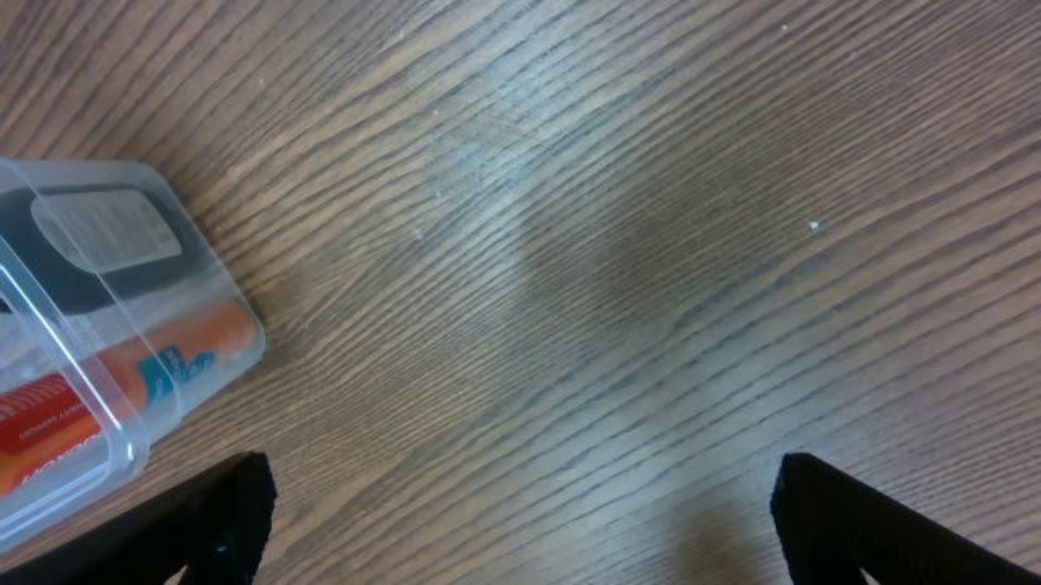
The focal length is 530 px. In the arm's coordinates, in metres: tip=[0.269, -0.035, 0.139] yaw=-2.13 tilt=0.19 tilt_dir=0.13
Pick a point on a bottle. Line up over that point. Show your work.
Bottle: at (88, 234)
Spot straight below the gripper: (558, 276)
Offset right in the image ~ -0.183 m
Offset up in the image ~ 0.022 m
Image right, in the arm's axes = (cos(yaw), sin(yaw)) = (cos(-2.13), sin(-2.13)) = (-0.531, -0.848)
Image up, in the arm's axes = (-sin(yaw), cos(yaw)) = (0.848, -0.531)
Move = offset right * image right + offset up * image up = -0.183 * (-0.531, -0.848) + 0.022 * (0.848, -0.531) = (0.116, 0.144) m
New position = tip + move = (0.269, -0.035) + (0.116, 0.144) = (0.385, 0.109) m
Length of the move = sqrt(0.116**2 + 0.144**2) = 0.185 m
Lined up already (within 0.02 m)? 0.185 >= 0.02, so no
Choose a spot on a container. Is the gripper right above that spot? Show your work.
Container: at (121, 293)
Spot straight below the gripper: (558, 276)
Offset right in the image ~ -0.169 m
Offset up in the image ~ 0.000 m
Image right, in the arm's axes = (cos(yaw), sin(yaw)) = (cos(-2.13), sin(-2.13)) = (-0.531, -0.848)
Image up, in the arm's axes = (-sin(yaw), cos(yaw)) = (0.848, -0.531)
Move = offset right * image right + offset up * image up = -0.169 * (-0.531, -0.848) + 0.000 * (0.848, -0.531) = (0.090, 0.143) m
New position = tip + move = (0.269, -0.035) + (0.090, 0.143) = (0.359, 0.108) m
Length of the move = sqrt(0.090**2 + 0.143**2) = 0.169 m
Lined up (within 0.02 m)? 0.169 >= 0.02, so no
